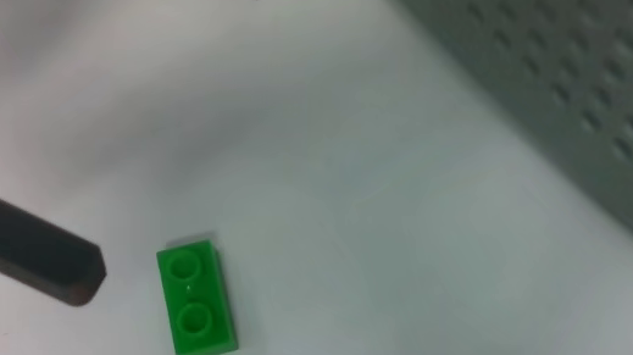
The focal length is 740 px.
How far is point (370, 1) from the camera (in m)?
0.239
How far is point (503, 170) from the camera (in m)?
0.219
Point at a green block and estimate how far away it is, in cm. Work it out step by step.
Position in the image: (192, 277)
Edges: (167, 308), (225, 295)
Apparent size = √((225 - 167)² + (308 - 295)²) = 59 px
Actual size ≈ 1.6 cm
Depth = focal length · actual size / apparent size = 740 · 1.6 / 59 = 20.1 cm
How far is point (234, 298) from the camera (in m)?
0.213
